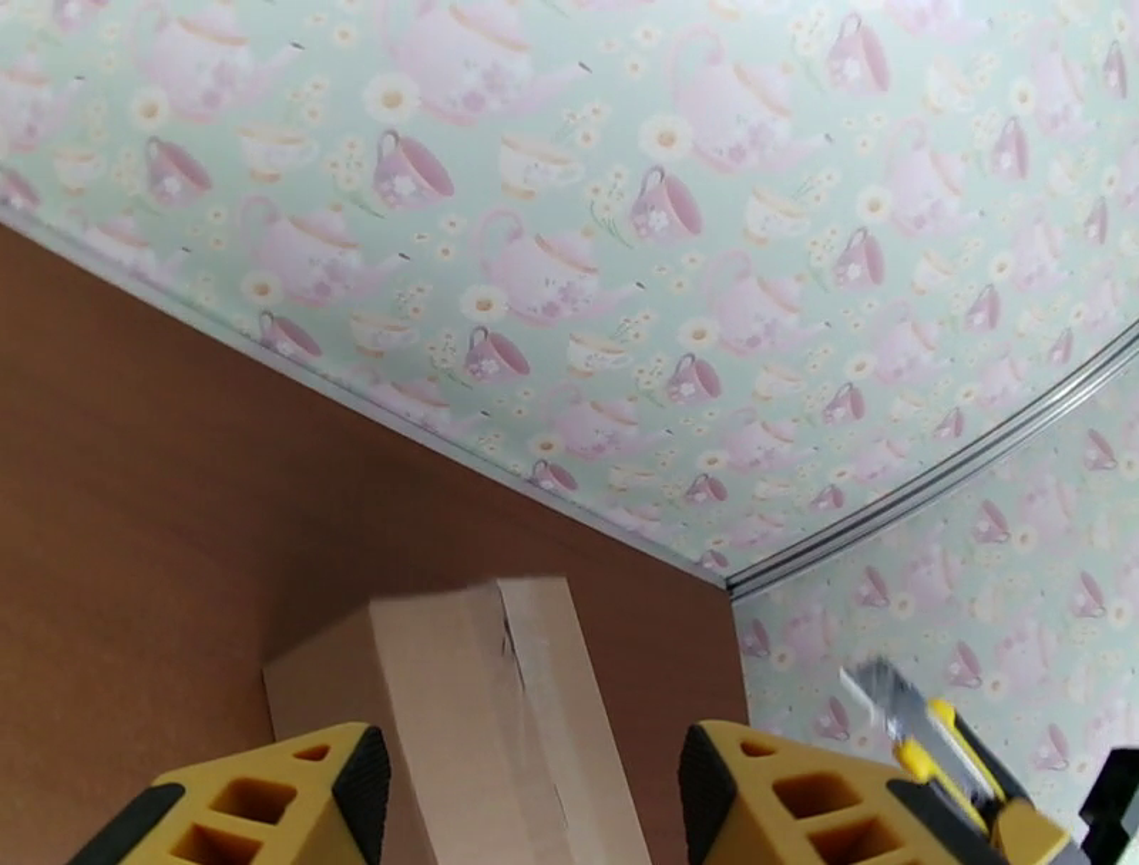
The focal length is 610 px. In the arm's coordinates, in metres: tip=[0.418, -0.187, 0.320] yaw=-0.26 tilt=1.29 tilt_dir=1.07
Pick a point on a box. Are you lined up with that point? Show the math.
Box: pixel (476, 683)
Spot straight below the gripper: (215, 795)
Gap right in the picture ≈ 0.080 m
Gap up in the picture ≈ 0.067 m
Picture right, in the arm's axes = (cos(yaw), sin(yaw)) = (cos(-0.26), sin(-0.26)) = (0.966, -0.257)
Picture up, in the arm's axes = (-sin(yaw), cos(yaw)) = (0.257, 0.966)
Move = gap right × picture right + gap up × picture up = 0.080 × (0.966, -0.257) + 0.067 × (0.257, 0.966) = (0.094, 0.044) m
New position = tip + move = (0.418, -0.187) + (0.094, 0.044) = (0.512, -0.143) m
Distance to move = √(0.094² + 0.044²) = 0.104 m
Lined up (within 0.02 m)? 0.104 ≥ 0.02, so no
